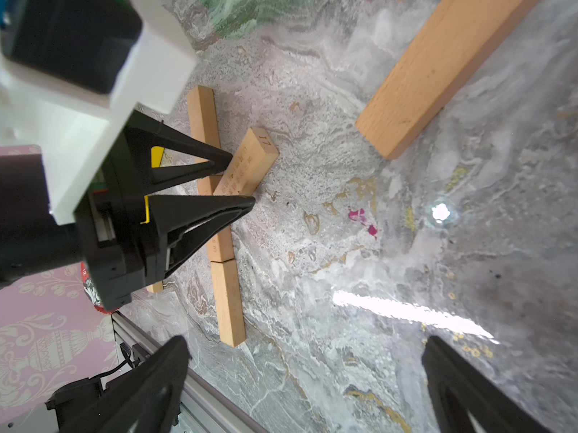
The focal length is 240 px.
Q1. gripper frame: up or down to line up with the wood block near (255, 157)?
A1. Up

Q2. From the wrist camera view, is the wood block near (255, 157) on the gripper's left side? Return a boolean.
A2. True

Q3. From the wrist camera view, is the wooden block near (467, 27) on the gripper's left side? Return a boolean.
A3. False

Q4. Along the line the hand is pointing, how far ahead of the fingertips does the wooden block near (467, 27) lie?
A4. 4.7 cm

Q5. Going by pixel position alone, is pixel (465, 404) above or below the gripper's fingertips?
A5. Below

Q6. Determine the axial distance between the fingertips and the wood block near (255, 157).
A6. 11.0 cm

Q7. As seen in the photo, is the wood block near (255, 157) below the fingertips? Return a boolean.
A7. False

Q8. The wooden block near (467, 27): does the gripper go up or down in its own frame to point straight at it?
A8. Up

